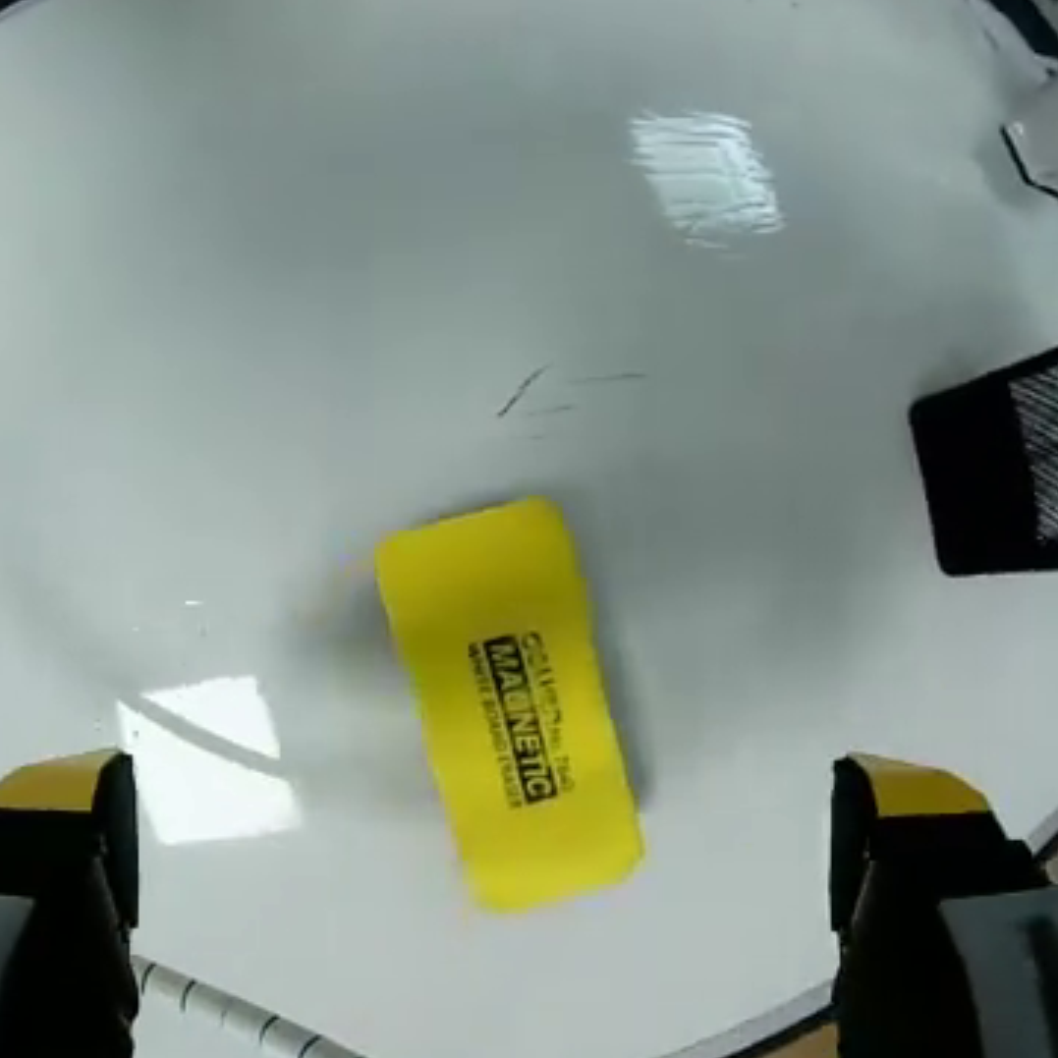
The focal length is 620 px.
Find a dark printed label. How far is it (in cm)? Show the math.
Location: (511, 661)
Edges: (487, 727), (559, 708)
Size in the image = sqrt((559 - 487)**2 + (727 - 708)**2) = 74 px
True size ~ 1.8 cm
Depth = focal length * true size / size in the image = 620 * 1.8 / 74 = 15.1 cm
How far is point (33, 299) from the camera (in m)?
0.176
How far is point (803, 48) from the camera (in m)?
0.220
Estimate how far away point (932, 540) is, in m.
0.193
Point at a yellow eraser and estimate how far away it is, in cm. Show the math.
Location: (484, 593)
Edges: (426, 730), (602, 680)
Size in the image = sqrt((602 - 426)**2 + (730 - 680)**2) = 183 px
True size ~ 4.6 cm
Depth = focal length * true size / size in the image = 620 * 4.6 / 183 = 15.6 cm
